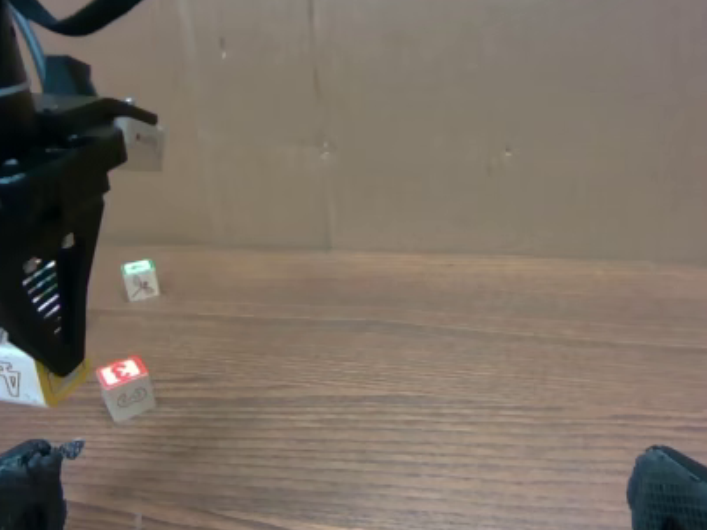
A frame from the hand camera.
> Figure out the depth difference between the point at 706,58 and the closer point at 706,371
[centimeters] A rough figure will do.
approximately 8 cm
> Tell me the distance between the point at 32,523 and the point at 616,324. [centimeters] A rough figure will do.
approximately 48 cm
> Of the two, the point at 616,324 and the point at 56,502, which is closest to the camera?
the point at 56,502
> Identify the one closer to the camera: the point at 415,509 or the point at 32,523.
the point at 32,523
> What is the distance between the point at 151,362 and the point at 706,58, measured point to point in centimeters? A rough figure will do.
approximately 54 cm
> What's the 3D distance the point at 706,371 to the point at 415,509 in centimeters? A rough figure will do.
approximately 25 cm
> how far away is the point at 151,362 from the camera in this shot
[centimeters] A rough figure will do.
approximately 47 cm
